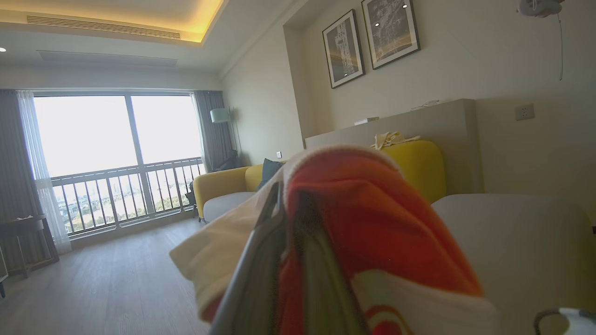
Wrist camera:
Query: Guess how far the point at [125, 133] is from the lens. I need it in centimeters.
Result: About 313.3 centimeters
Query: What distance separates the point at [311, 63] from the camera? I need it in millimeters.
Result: About 2550 millimeters
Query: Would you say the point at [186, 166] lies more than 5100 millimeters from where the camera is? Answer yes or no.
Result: No
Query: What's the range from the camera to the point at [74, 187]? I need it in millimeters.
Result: About 2772 millimeters
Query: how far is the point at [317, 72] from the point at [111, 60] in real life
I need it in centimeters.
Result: About 263.1 centimeters
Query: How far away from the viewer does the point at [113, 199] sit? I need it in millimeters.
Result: About 3022 millimeters
